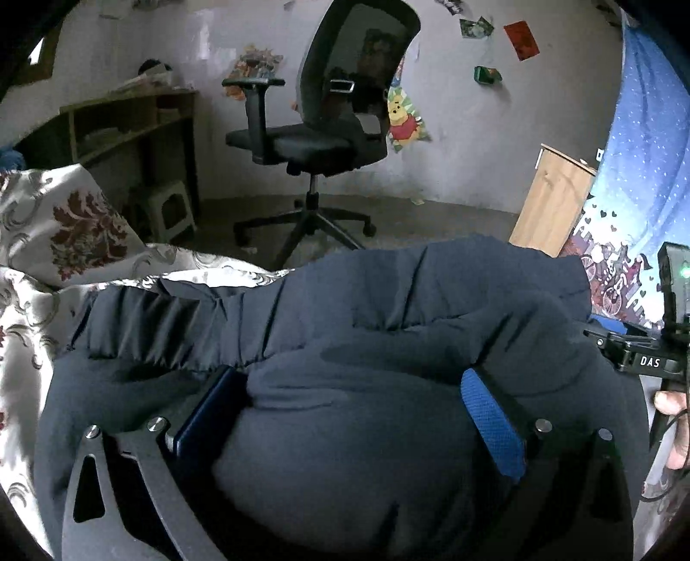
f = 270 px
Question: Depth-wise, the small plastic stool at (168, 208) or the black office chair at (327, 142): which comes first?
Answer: The black office chair

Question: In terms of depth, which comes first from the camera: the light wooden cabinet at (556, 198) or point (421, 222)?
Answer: The light wooden cabinet at (556, 198)

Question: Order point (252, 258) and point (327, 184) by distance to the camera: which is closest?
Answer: Point (252, 258)

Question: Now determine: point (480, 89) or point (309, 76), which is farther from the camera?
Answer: Point (480, 89)

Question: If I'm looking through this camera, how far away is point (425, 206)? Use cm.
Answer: ~173.9 cm

